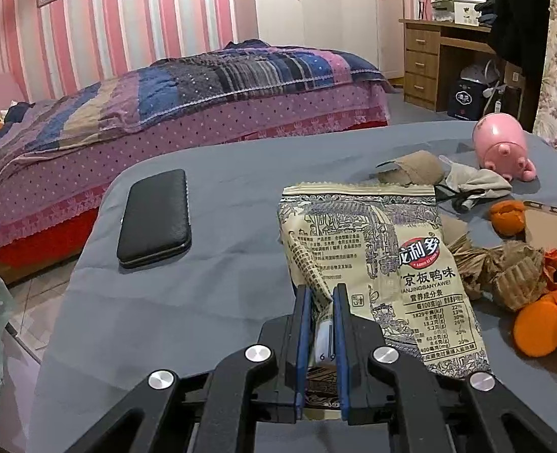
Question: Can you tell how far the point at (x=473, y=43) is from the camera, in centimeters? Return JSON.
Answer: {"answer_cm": 151.6}

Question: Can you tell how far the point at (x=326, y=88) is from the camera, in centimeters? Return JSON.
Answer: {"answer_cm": 114.3}

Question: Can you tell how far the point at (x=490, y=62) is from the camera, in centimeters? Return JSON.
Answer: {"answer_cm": 161.2}

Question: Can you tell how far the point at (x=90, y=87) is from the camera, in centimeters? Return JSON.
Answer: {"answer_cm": 203.4}

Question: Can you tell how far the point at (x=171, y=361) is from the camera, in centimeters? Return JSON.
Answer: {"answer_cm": 19.9}

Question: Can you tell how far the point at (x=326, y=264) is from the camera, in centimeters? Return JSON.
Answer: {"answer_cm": 13.2}

